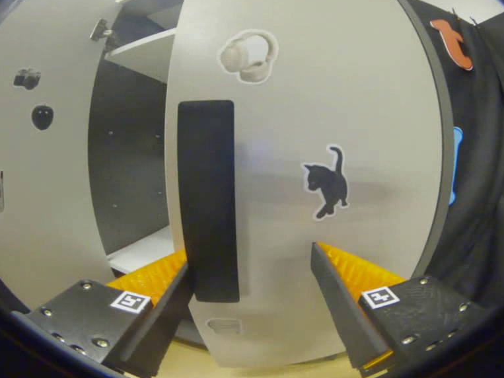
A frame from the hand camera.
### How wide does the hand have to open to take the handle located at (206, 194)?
Around 1.2 in across.

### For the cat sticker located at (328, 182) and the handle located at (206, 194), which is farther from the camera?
The cat sticker lies farther out.

